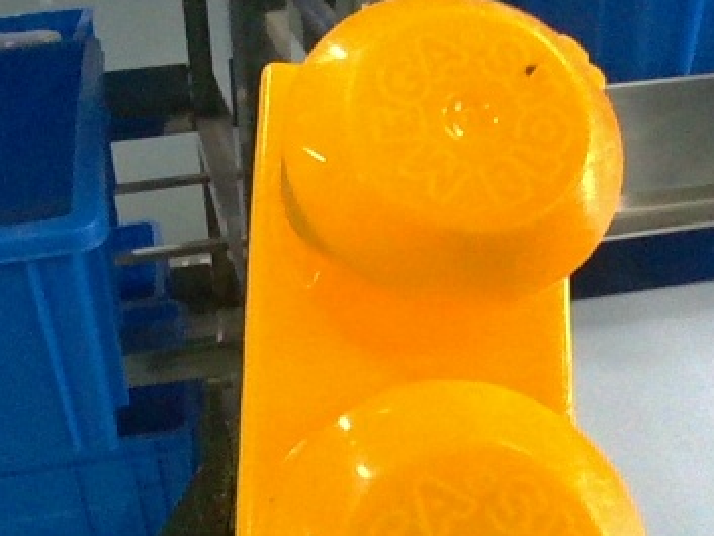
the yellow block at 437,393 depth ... 6.4 centimeters
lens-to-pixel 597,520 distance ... 6.2 centimeters
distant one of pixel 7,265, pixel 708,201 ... pixel 708,201
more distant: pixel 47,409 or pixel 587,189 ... pixel 47,409
